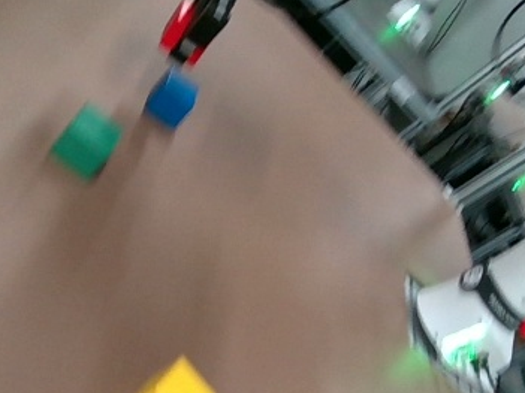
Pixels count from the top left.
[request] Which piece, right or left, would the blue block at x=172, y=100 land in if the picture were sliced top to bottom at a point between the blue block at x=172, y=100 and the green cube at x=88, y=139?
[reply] right
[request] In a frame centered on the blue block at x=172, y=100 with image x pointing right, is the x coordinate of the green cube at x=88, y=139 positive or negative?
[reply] negative
